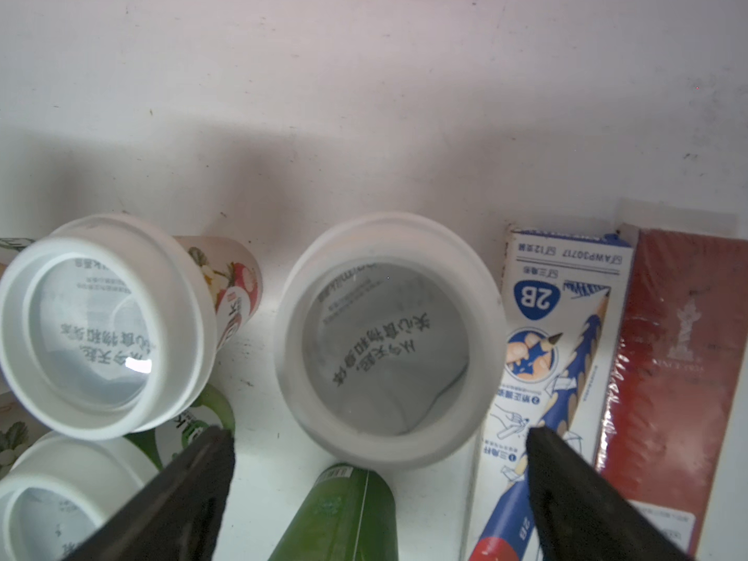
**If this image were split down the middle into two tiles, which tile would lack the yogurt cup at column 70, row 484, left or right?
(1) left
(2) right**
(2) right

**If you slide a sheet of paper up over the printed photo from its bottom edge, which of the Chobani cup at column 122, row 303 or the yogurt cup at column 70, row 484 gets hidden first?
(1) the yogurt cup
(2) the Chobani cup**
(1) the yogurt cup

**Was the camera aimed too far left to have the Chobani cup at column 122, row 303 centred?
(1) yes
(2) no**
(2) no

